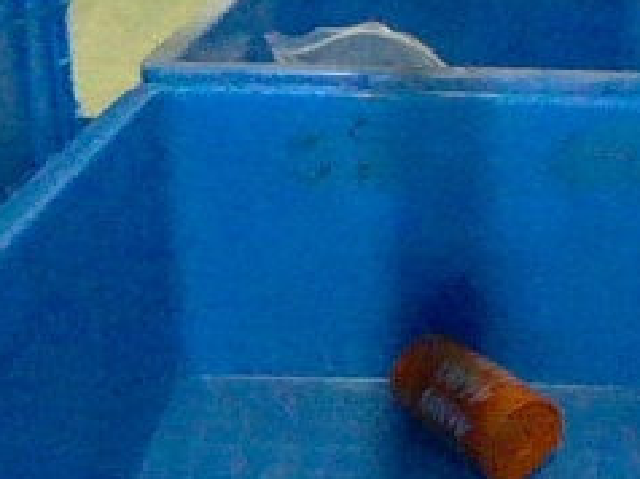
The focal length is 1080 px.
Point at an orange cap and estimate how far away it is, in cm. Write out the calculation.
Pixel: (474, 410)
Endpoints: (448, 437), (507, 370)
Apparent size = sqrt((507 - 448)^2 + (437 - 370)^2) = 89 px
Real size ≈ 4.1 cm
Depth = focal length * real size / apparent size = 1080 * 4.1 / 89 = 49.8 cm
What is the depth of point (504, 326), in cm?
56.7
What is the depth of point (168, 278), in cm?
54.1
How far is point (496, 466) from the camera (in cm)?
49.0
